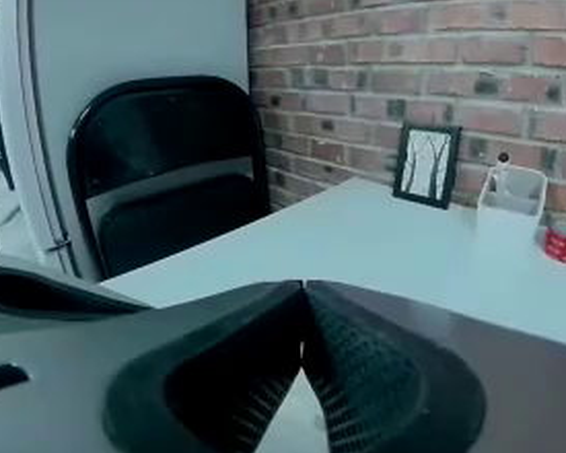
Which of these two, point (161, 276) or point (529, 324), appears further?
point (161, 276)

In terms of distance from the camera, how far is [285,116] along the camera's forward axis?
0.79m

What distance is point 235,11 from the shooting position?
633 millimetres

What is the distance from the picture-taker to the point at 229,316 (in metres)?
0.09

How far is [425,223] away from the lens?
1.621ft

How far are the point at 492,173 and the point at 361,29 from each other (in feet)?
1.27

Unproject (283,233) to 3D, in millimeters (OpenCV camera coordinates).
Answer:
(0, 12, 505)

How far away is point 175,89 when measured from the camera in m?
0.58

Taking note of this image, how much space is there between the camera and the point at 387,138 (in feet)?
1.97

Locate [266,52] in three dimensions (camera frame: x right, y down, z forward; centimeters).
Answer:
(-5.3, -46.8, 75.4)

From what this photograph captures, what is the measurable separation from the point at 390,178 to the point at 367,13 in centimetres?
35.4

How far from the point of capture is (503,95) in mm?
405

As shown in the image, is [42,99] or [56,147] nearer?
[42,99]

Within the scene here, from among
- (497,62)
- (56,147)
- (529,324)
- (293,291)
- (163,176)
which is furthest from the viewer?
(163,176)

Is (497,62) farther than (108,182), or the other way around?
(108,182)

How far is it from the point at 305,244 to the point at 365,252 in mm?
90

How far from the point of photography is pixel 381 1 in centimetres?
47.4

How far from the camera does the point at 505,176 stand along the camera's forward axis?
1.297 feet

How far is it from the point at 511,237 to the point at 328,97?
483mm

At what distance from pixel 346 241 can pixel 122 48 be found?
1.815ft

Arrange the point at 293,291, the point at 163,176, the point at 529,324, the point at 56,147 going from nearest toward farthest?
the point at 293,291
the point at 529,324
the point at 56,147
the point at 163,176

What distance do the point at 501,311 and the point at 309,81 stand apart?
0.62 m

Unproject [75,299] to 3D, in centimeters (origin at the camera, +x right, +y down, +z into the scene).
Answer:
(-8.7, 3.5, 12.5)
